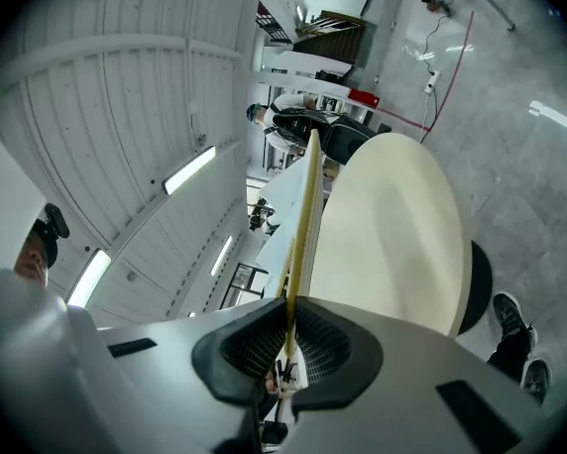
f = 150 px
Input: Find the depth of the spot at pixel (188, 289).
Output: 292.6 centimeters
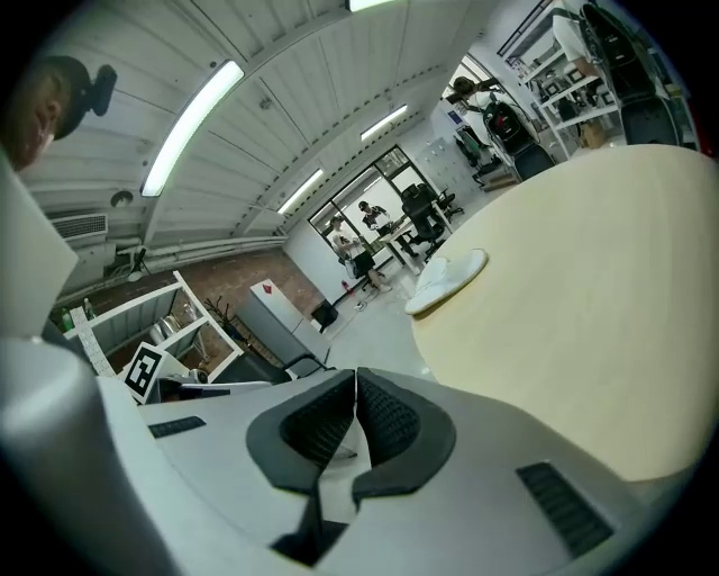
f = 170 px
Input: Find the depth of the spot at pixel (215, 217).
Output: 227.8 centimeters
